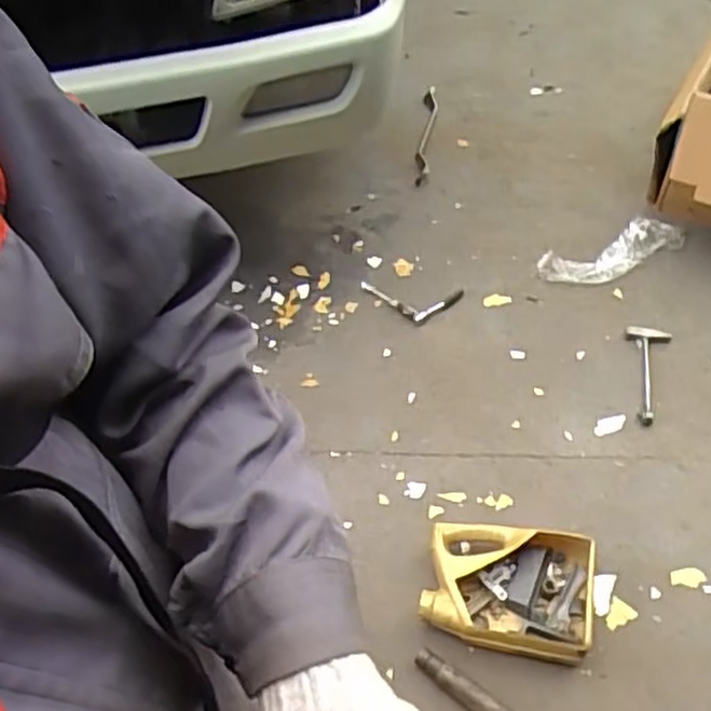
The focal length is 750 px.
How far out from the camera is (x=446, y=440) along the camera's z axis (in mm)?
1553

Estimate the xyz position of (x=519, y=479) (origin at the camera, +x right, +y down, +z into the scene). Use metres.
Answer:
(0.324, 0.246, 1.492)

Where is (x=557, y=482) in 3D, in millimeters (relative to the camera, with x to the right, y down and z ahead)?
(396, 250, 1480)

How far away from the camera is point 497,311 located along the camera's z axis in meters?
1.741

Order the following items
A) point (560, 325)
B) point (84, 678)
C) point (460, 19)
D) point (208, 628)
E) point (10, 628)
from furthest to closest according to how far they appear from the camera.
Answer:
1. point (460, 19)
2. point (560, 325)
3. point (208, 628)
4. point (84, 678)
5. point (10, 628)

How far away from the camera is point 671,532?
1.394 meters

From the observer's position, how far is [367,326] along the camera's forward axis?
1746 mm

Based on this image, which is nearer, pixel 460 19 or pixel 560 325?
pixel 560 325

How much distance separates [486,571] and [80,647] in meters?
1.128

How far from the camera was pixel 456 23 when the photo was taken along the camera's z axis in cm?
252.1

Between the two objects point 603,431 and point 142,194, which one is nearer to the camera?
point 142,194

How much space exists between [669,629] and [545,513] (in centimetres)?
28.5

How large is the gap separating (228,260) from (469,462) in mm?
1211

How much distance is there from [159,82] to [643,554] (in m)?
1.260

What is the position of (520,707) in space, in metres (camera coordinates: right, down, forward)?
(0.280, 0.598, 1.280)

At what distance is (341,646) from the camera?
1.063 ft

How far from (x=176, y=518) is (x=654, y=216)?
173.3cm

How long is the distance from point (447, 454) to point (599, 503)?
30.5 cm

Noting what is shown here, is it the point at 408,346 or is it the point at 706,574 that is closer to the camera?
the point at 706,574

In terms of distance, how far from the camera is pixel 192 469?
36.9cm

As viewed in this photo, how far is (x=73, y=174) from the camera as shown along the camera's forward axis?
0.306 m

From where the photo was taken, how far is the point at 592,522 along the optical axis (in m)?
1.418

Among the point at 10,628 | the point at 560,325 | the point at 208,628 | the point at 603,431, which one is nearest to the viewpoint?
the point at 10,628
